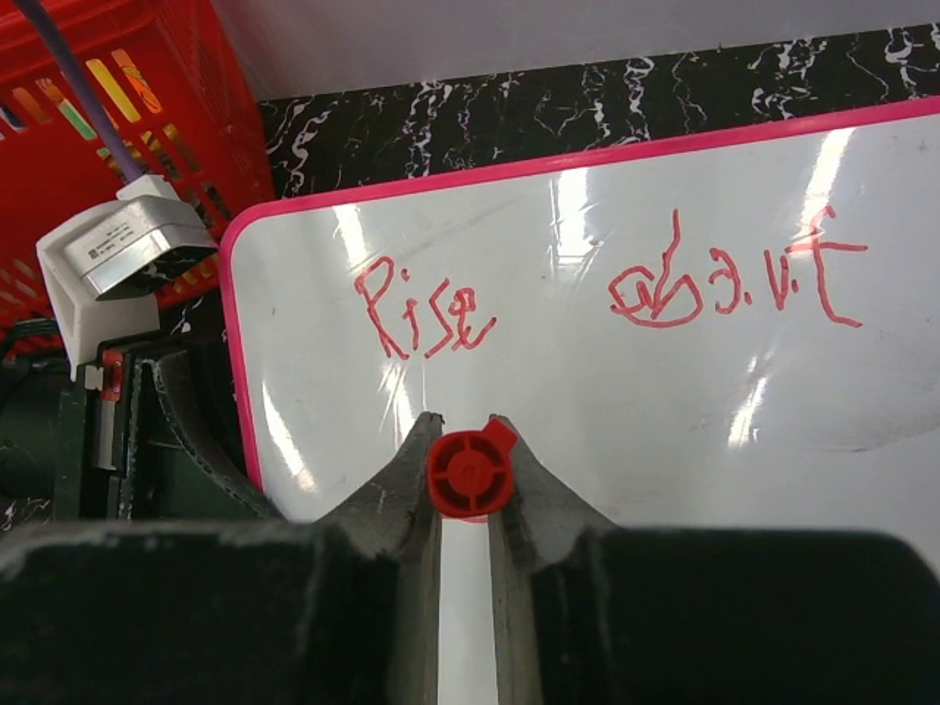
The width of the red-capped marker at (469,476) is 1.4 centimeters.
